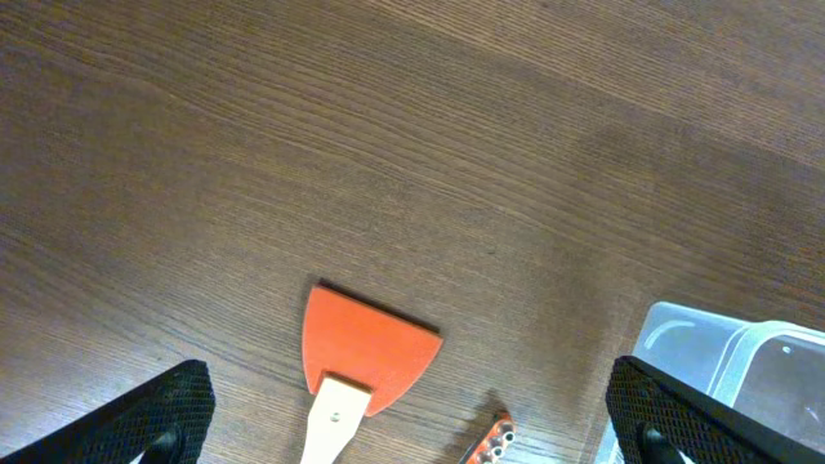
Q1. How far to go forward till I'm level with the container at (766, 371)? A rough figure will do. Use a full sentence.
A1. To be level with the container at (766, 371), the gripper must still advance 6in.

Q2. Need the left-right offset of the container at (766, 371) wrt the fingertips. A rough figure will do. Use a full sentence.
A2. The side-to-side move that centers the gripper on the container at (766, 371) is 10in to the right.

Q3. What is the depth gap between the gripper fingertips and the orange scraper at (370, 352), along the approach direction only? A rough figure will do. Use a full sentence.
A3. Counting only the direction the gripper points, the orange scraper at (370, 352) is ahead of the jaw tips by 6in.

Q4. Camera view: the orange scraper at (370, 352) left or right of the gripper? Use a full sentence.
A4. Relative to my fingers, the orange scraper at (370, 352) is on my left.

